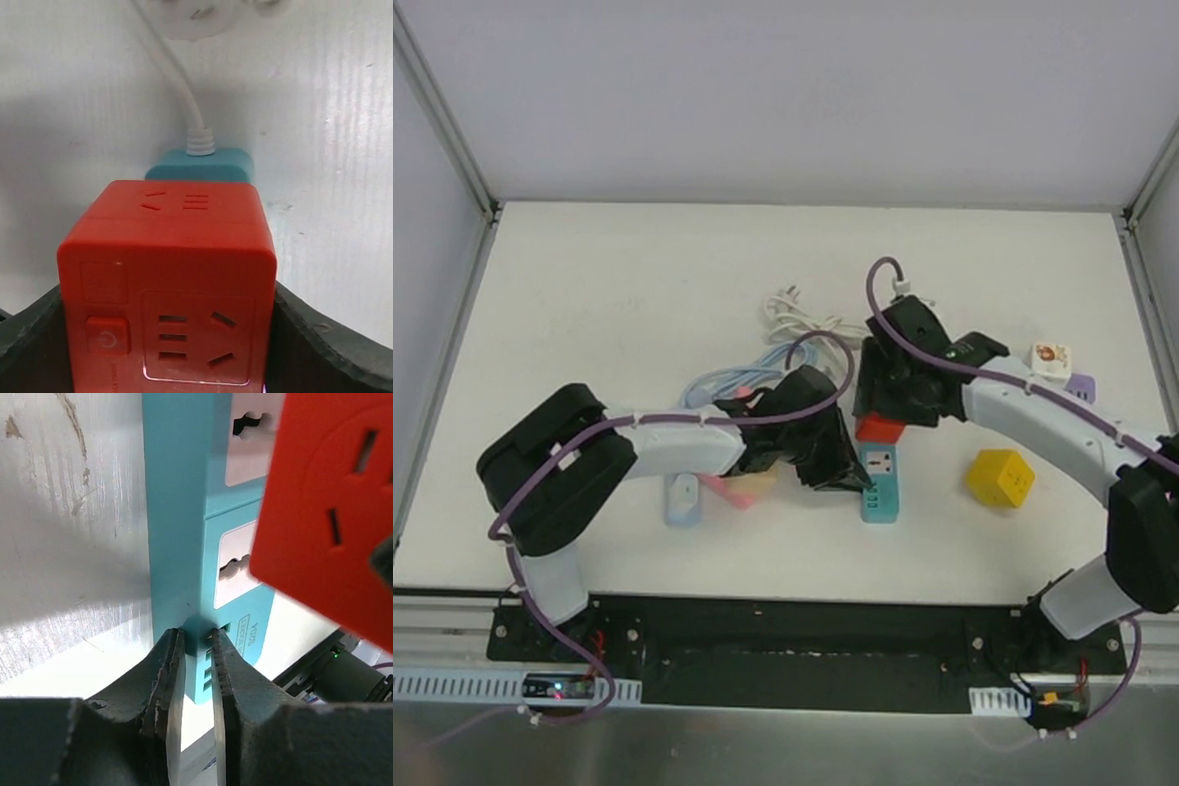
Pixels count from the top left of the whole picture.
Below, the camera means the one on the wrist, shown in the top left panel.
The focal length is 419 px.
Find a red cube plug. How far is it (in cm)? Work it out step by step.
Pixel: (165, 222)
Edges: (61, 295), (273, 301)
Apparent span = sqrt((273 - 61)^2 + (301 - 295)^2) = 212 px
Real span: about 5.7 cm
Distance from the camera = focal length * real span / apparent span = 419 * 5.7 / 212 = 11.3 cm
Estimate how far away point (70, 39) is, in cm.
20.6
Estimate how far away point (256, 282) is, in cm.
10.6
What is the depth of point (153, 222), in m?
0.12
